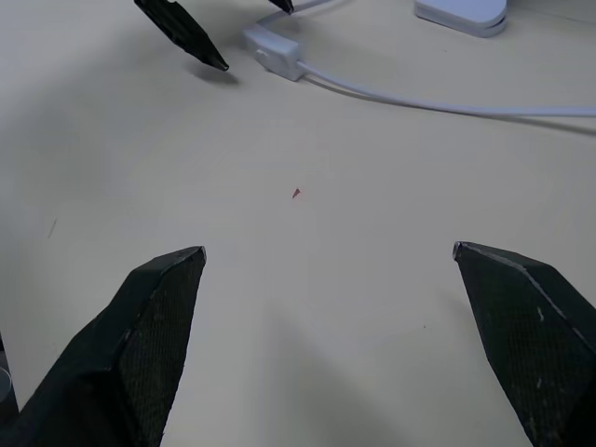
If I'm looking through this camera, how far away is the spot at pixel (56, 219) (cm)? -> The spot at pixel (56, 219) sits about 23.9 centimeters away.
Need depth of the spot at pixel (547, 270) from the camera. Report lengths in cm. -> I'd say 7.3 centimeters.
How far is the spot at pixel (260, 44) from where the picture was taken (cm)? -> Its depth is about 26.7 centimeters.
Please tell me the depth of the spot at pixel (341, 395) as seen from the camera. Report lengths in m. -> 0.136 meters from the camera.
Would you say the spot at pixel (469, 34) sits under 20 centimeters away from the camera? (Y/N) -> N
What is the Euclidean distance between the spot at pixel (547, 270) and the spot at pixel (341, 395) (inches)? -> approx 3.5 inches
